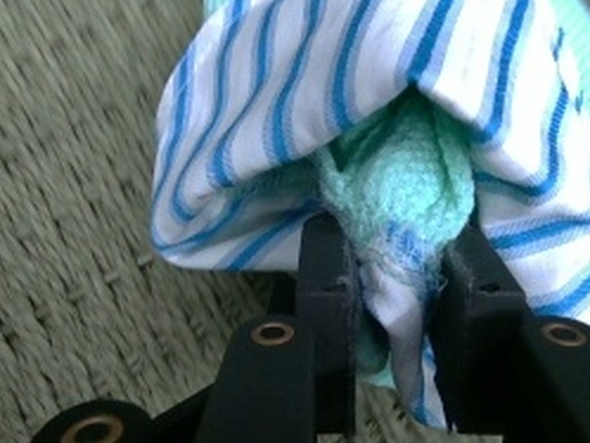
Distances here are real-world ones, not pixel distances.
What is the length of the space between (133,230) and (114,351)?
3.5cm

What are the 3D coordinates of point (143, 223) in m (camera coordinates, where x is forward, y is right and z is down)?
(0.157, -0.044, 0.001)

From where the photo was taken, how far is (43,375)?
0.152m

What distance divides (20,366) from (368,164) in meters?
0.121

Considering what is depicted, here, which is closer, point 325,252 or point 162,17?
point 325,252

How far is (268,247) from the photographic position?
10.4 centimetres

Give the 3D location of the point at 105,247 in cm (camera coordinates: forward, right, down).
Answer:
(15.7, -5.5, 0.8)

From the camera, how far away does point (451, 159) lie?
0.087 m

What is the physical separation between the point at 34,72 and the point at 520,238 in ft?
0.499

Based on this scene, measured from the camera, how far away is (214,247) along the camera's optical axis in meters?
0.108

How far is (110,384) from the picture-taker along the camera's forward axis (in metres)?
0.151

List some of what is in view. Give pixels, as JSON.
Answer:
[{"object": "bunched cloth", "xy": [396, 114]}]

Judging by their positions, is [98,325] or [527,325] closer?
[527,325]

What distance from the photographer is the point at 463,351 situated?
74 millimetres

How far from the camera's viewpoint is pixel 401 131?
0.090m

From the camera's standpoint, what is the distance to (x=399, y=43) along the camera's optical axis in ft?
0.256

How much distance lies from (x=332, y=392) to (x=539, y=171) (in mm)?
49
